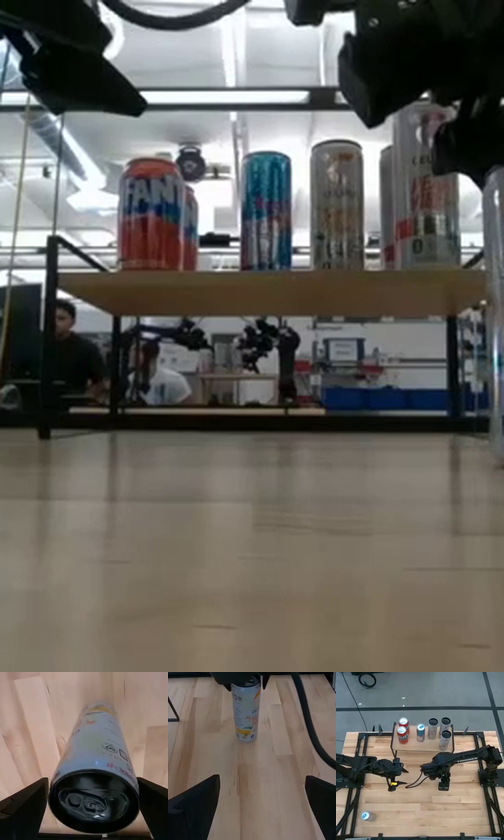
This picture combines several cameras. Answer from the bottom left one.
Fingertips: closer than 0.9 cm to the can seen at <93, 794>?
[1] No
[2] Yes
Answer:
[1] No
